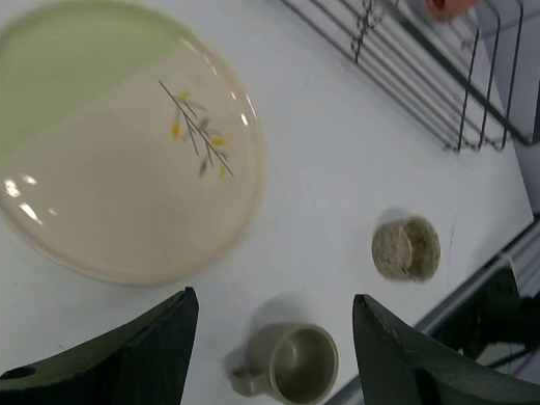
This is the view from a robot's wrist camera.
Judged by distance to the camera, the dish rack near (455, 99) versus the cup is farther.
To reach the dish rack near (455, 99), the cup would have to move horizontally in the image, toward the right.
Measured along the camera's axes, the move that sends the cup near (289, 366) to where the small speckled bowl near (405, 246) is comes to 5.3 inches right, 4.2 inches up and 4.3 inches forward.
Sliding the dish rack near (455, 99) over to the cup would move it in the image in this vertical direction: down.
